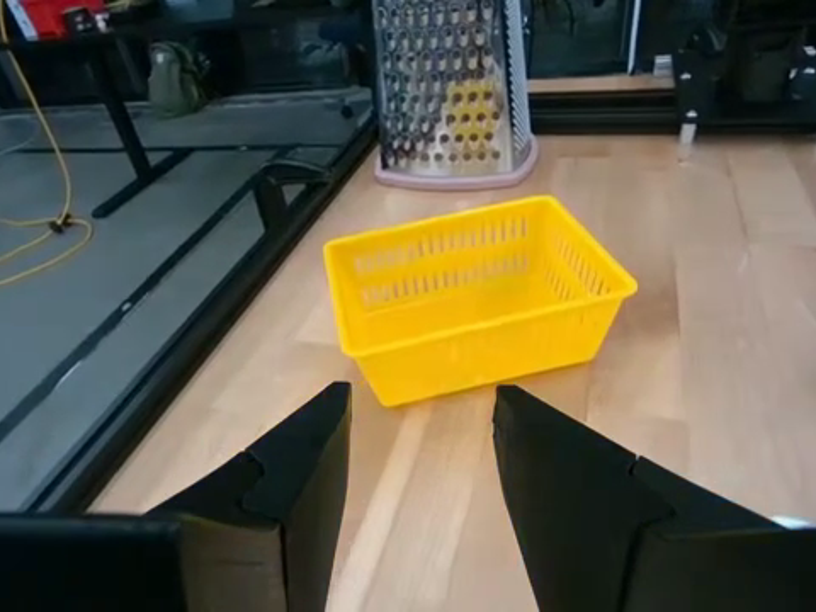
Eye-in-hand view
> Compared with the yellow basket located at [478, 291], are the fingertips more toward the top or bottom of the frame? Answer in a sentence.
The fingertips are nearer the bottom of the frame than the yellow basket located at [478, 291].
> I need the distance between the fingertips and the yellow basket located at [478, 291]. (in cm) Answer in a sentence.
The gap from the gripper tips to the yellow basket is around 27.7 centimetres.
